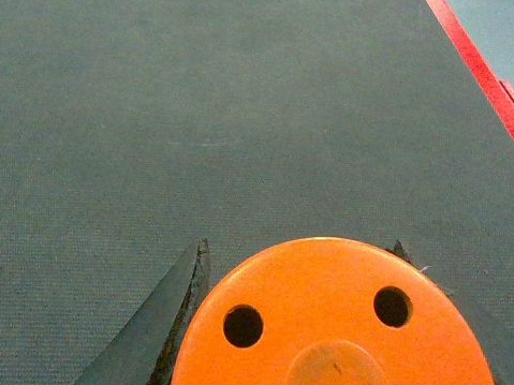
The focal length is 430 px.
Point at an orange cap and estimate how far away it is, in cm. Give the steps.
Position in the image: (334, 332)
Edge pixels: (191, 322), (466, 322)
Size in pixels = 466 - 191 = 275 px
Actual size ≈ 4.4 cm
Distance from the camera = focal length * actual size / size in pixels = 430 * 4.4 / 275 = 6.9 cm
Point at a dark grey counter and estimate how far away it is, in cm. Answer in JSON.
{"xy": [173, 85], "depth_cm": 39.1}
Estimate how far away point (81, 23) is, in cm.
45.2
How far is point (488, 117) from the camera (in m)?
0.41
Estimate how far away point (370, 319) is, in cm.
6.6
